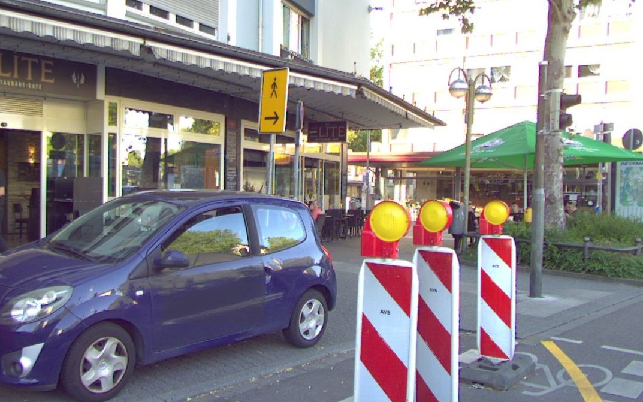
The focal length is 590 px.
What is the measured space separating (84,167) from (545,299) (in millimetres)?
7924

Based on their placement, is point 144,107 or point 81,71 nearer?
point 81,71

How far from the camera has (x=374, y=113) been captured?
1862 centimetres

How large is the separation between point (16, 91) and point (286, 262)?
6.92 meters

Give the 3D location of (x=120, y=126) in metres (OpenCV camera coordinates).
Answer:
(-3.72, -1.32, 10.58)

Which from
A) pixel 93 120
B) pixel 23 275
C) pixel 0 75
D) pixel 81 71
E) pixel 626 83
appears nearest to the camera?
pixel 23 275

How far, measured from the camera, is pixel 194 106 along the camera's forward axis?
12.4 meters

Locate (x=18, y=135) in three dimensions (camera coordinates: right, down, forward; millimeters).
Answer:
(-8214, -1731, 15089)

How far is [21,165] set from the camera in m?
15.1

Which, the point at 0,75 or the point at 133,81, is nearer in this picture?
the point at 0,75

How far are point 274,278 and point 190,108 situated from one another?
776 cm

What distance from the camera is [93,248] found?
4.54 meters

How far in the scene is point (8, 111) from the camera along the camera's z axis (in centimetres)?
961

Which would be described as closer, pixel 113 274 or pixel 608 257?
pixel 113 274

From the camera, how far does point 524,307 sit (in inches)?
331

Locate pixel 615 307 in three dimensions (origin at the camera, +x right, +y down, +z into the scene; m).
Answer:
(3.88, 1.37, 8.76)

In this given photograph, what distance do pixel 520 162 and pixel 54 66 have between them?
12107 millimetres

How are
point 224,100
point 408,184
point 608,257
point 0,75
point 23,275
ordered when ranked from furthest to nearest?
point 408,184, point 224,100, point 608,257, point 0,75, point 23,275

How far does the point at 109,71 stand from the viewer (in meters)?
10.4

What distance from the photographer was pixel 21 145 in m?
15.2

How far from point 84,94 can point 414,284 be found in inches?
253

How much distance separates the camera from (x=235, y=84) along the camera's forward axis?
1233 centimetres

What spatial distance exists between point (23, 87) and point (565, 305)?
866 cm
